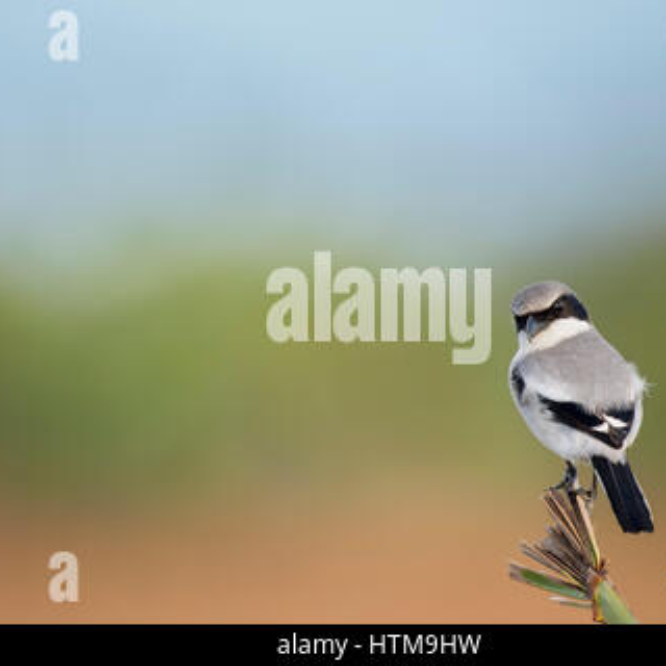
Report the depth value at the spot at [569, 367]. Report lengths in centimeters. 92.4
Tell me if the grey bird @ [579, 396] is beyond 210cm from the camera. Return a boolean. False
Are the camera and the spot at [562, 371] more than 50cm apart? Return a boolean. True
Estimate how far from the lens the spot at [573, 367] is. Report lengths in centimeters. 92.4
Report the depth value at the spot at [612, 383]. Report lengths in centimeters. 91.9
